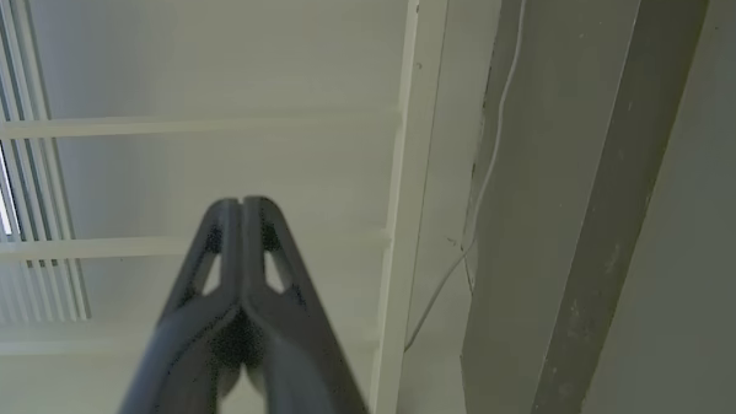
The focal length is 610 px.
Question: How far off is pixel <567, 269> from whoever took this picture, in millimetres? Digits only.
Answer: 867

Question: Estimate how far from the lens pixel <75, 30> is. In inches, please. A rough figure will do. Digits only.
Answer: 30

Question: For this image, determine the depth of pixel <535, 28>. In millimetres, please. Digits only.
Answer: 758

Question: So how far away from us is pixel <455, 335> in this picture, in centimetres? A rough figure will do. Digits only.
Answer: 111

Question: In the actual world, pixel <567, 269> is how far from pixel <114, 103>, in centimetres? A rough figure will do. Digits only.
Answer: 67

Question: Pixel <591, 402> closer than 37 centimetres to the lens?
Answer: Nope.

